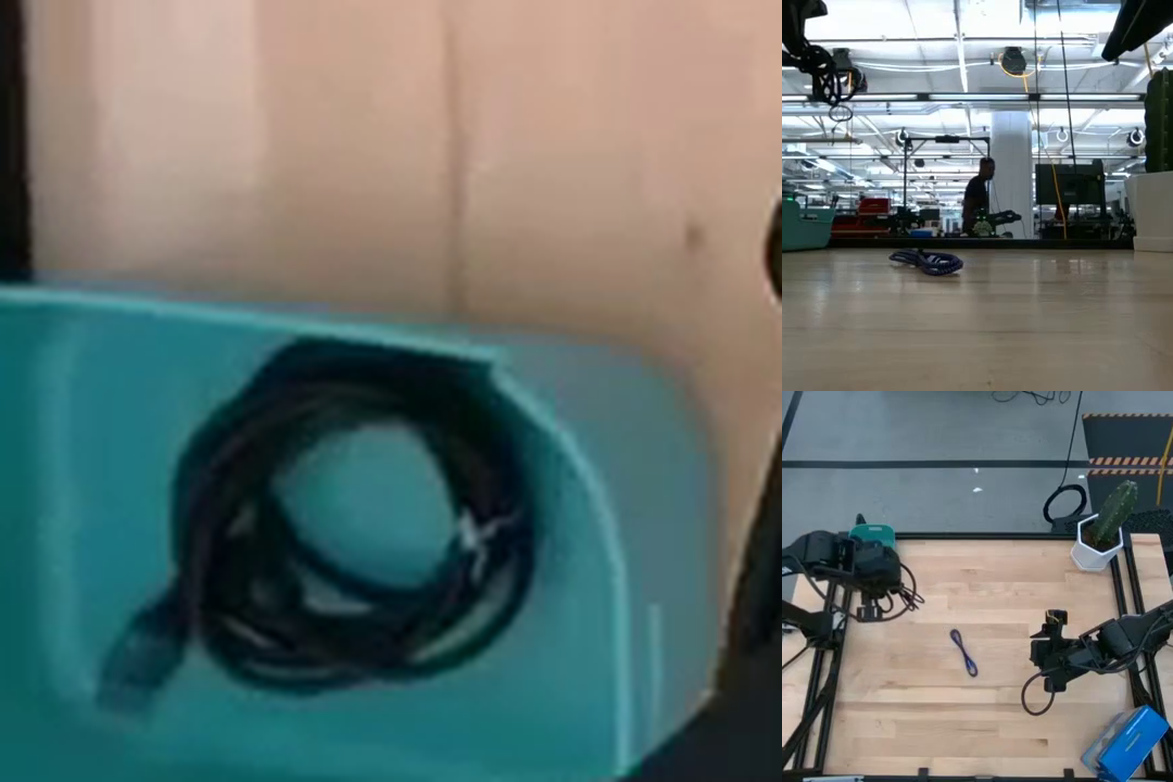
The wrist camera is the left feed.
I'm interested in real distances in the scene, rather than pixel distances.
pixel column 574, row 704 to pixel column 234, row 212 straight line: 5.4 inches
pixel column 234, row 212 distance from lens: 17.0 inches
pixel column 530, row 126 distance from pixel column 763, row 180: 2.2 inches
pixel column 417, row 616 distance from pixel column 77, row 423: 4.1 inches
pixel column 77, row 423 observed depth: 18.4 inches
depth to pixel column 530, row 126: 15.3 inches
